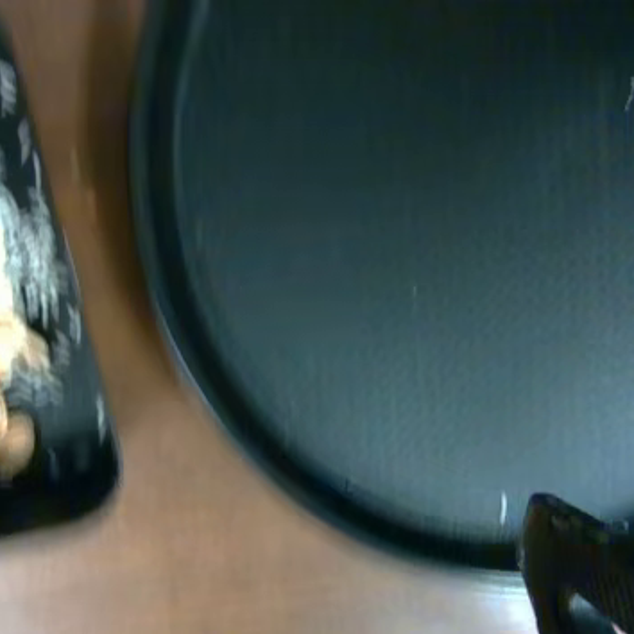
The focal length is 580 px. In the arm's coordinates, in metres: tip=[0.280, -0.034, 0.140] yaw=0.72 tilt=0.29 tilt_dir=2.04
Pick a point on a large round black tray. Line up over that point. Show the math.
Large round black tray: pixel (477, 269)
Going straight down, the gripper lands at: (214, 347)
Gap right in the image ≈ 0.109 m
Gap up in the image ≈ 0.031 m
Image right, in the arm's axes = (cos(yaw), sin(yaw)) = (cos(0.72), sin(0.72)) = (0.752, 0.659)
Image up, in the arm's axes = (-sin(yaw), cos(yaw)) = (-0.659, 0.752)
Move = gap right × image right + gap up × image up = 0.109 × (0.752, 0.659) + 0.031 × (-0.659, 0.752) = (0.062, 0.095) m
New position = tip + move = (0.280, -0.034) + (0.062, 0.095) = (0.342, 0.061) m
Distance to move = √(0.062² + 0.095²) = 0.113 m
Lined up already (within 0.02 m)? 0.113 ≥ 0.02, so no
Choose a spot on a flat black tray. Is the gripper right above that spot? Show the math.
Flat black tray: pixel (56, 446)
Going straight down, the gripper lands at: (214, 347)
Gap right in the image ≈ -0.065 m
Gap up in the image ≈ -0.043 m
Image right, in the arm's axes = (cos(yaw), sin(yaw)) = (cos(0.72), sin(0.72)) = (0.752, 0.659)
Image up, in the arm's axes = (-sin(yaw), cos(yaw)) = (-0.659, 0.752)
Move = gap right × image right + gap up × image up = -0.065 × (0.752, 0.659) + (-0.043) × (-0.659, 0.752) = (-0.021, -0.075) m
New position = tip + move = (0.280, -0.034) + (-0.021, -0.075) = (0.259, -0.109) m
Distance to move = √((-0.021)² + (-0.075)²) = 0.078 m
Lined up (within 0.02 m)? 0.078 ≥ 0.02, so no
